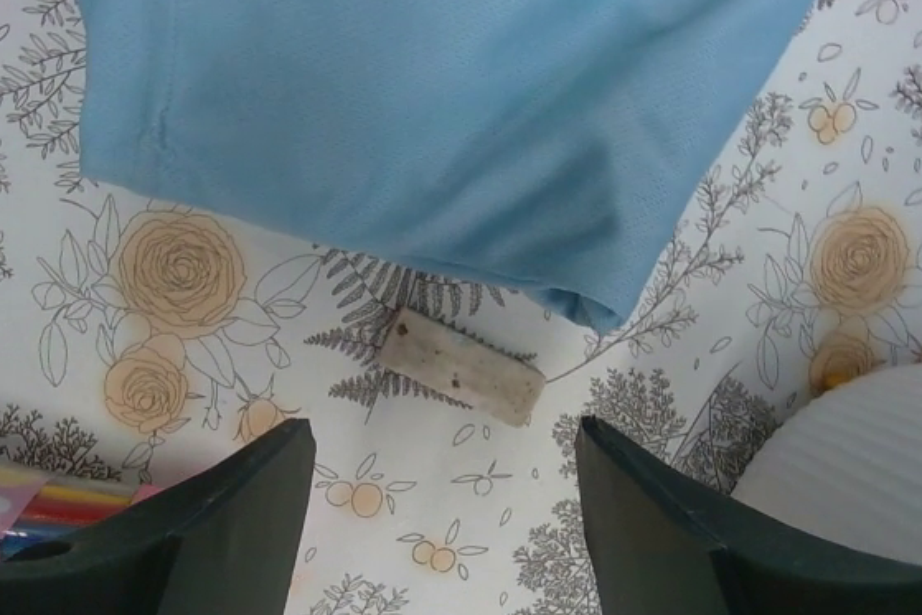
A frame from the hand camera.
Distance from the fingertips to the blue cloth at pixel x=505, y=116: 9.8cm.
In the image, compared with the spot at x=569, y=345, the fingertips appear lower.
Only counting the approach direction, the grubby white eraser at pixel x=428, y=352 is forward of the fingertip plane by 5.3cm.
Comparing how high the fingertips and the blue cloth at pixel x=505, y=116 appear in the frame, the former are lower.
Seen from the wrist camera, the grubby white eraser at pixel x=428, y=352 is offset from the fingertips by 0.6cm to the left.
